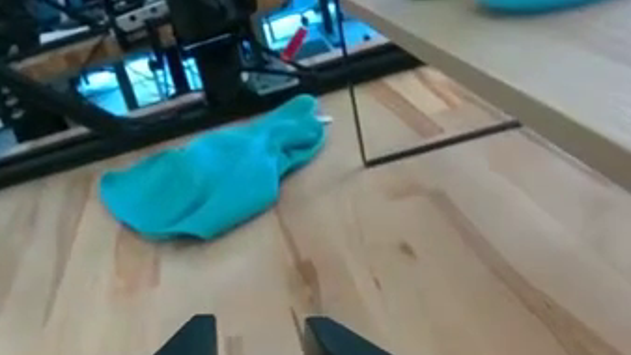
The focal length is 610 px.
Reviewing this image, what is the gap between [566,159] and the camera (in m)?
0.479

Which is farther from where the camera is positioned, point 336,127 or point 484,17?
point 336,127

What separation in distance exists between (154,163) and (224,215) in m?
0.171

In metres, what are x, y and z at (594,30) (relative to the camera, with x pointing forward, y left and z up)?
(0.256, -0.104, 0.055)

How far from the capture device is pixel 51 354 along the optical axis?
380 mm

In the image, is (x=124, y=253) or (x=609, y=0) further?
(x=124, y=253)

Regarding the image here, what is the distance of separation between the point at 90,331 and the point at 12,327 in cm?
7.5

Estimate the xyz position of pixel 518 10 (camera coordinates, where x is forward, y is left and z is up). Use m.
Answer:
(0.299, -0.089, 0.074)

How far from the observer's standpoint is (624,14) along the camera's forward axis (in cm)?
26.5

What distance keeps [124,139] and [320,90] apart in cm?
24.2

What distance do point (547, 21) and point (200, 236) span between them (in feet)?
0.987

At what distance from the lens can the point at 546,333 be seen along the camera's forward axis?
1.056 feet

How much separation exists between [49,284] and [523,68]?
38.9 centimetres

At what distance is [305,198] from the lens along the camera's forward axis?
51.1 centimetres

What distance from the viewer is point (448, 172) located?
50.2cm

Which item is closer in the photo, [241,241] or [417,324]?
[417,324]

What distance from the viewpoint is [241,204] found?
49.4 cm

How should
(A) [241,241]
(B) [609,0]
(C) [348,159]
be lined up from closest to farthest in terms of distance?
(B) [609,0], (A) [241,241], (C) [348,159]

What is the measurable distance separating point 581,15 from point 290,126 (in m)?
0.375

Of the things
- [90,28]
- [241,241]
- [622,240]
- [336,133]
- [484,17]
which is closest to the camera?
[484,17]

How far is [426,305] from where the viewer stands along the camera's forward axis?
358mm

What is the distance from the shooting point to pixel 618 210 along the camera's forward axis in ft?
1.348

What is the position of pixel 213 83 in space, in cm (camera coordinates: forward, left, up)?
(72.5, 12.3, 11.1)
